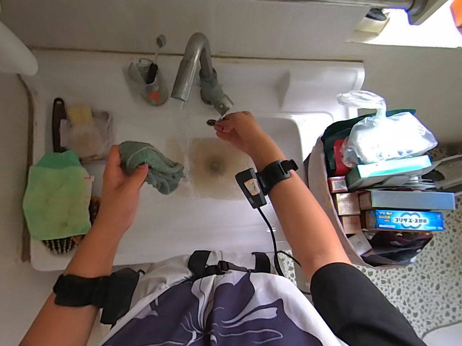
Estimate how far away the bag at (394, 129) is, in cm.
38.3
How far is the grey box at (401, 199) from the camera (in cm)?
37.9
